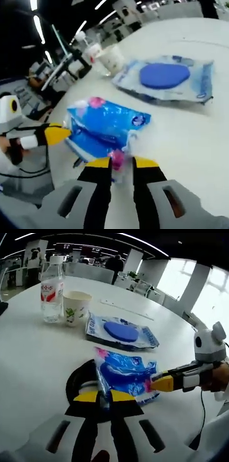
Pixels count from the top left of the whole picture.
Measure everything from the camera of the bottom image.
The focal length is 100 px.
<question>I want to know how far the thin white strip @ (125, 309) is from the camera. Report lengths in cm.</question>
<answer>44.9 cm</answer>
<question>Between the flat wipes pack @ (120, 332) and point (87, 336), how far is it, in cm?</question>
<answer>9.2 cm</answer>
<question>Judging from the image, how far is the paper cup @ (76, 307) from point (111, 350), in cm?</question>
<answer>12.9 cm</answer>
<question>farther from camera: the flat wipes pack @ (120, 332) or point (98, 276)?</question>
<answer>Point (98, 276)</answer>
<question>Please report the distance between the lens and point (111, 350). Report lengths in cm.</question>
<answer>23.6 cm</answer>
